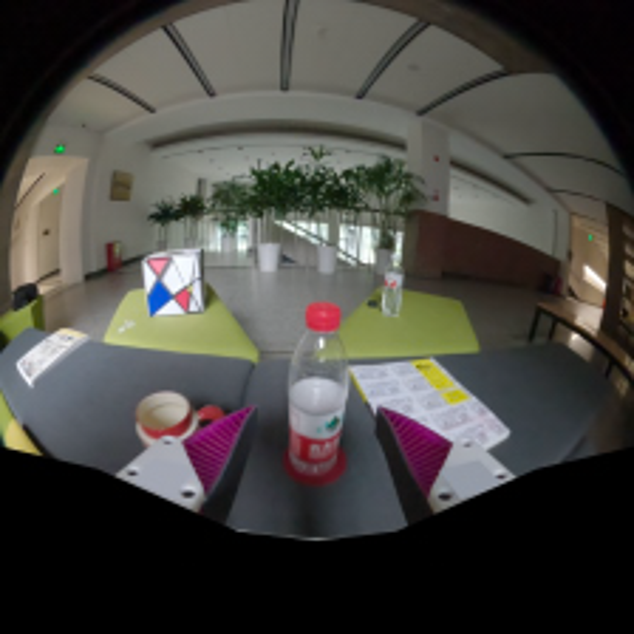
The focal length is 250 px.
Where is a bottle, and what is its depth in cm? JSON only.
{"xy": [318, 377], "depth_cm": 22.1}
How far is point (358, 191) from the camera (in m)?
3.350
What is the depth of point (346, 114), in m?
3.346
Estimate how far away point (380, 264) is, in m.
3.851
